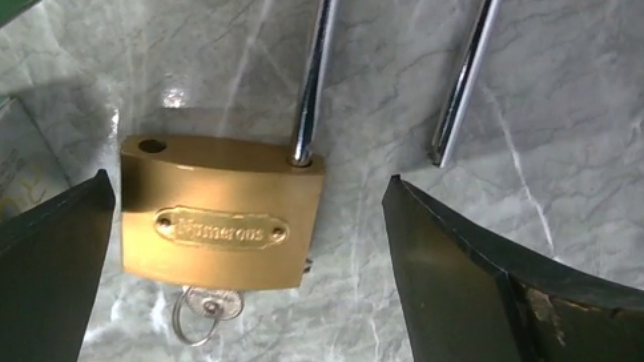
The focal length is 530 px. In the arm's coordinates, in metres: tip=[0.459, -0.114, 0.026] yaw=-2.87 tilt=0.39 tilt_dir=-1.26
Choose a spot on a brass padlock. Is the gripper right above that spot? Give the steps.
Brass padlock: pixel (224, 212)
Spot straight below the gripper: (245, 189)
Error right in the image ≈ -0.006 m
Error up in the image ≈ -0.004 m
Image right, in the arm's axes = (cos(yaw), sin(yaw)) = (cos(-2.87), sin(-2.87)) = (-0.963, -0.268)
Image up, in the arm's axes = (-sin(yaw), cos(yaw)) = (0.268, -0.963)
Move = error right * image right + error up * image up = -0.006 * (-0.963, -0.268) + (-0.004) * (0.268, -0.963) = (0.005, 0.005) m
New position = tip + move = (0.459, -0.114) + (0.005, 0.005) = (0.464, -0.109) m
Length of the move = sqrt(0.005^2 + 0.005^2) = 0.007 m
Lined up (within 0.02 m)? 0.007 < 0.02, so yes
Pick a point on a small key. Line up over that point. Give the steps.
Small key: pixel (205, 310)
Spot straight below the gripper: (245, 189)
Error right in the image ≈ -0.016 m
Error up in the image ≈ -0.059 m
Image right, in the arm's axes = (cos(yaw), sin(yaw)) = (cos(-2.87), sin(-2.87)) = (-0.963, -0.268)
Image up, in the arm's axes = (-sin(yaw), cos(yaw)) = (0.268, -0.963)
Move = error right * image right + error up * image up = -0.016 * (-0.963, -0.268) + (-0.059) * (0.268, -0.963) = (0.000, 0.061) m
New position = tip + move = (0.459, -0.114) + (0.000, 0.061) = (0.459, -0.053) m
Length of the move = sqrt(0.000^2 + 0.061^2) = 0.061 m
Already lined up (within 0.02 m)? 0.061 >= 0.02, so no
